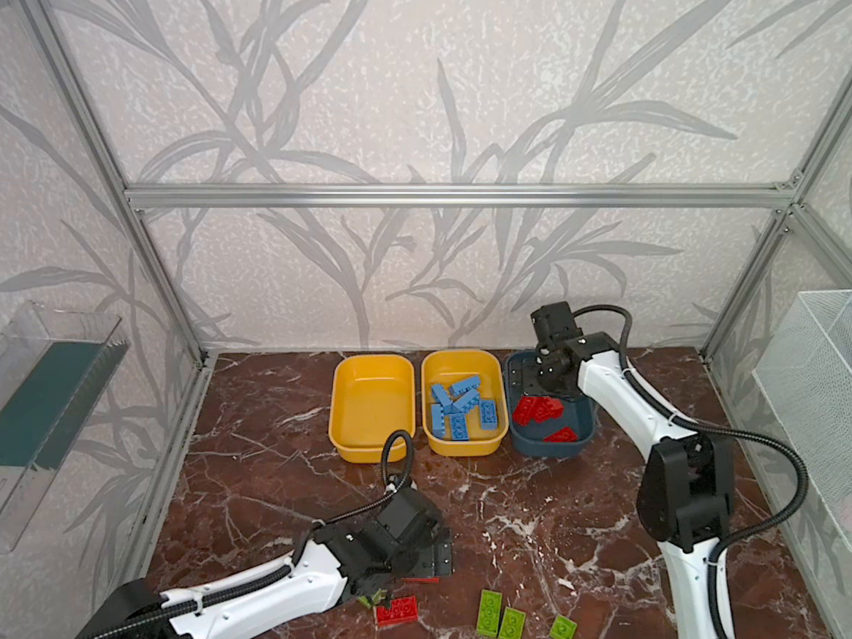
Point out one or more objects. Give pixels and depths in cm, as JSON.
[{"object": "small green lego brick", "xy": [563, 629], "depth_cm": 82.8}]
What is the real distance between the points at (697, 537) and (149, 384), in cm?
100.9
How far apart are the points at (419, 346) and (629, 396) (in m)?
0.661
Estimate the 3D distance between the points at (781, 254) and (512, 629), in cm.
85.8
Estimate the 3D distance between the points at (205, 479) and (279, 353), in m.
0.343
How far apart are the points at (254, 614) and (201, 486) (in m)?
0.595
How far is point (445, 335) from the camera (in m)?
1.242
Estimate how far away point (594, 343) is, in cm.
76.1
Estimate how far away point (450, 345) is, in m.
1.263
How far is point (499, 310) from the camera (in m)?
1.192
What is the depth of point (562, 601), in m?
0.873
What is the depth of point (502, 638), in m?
0.822
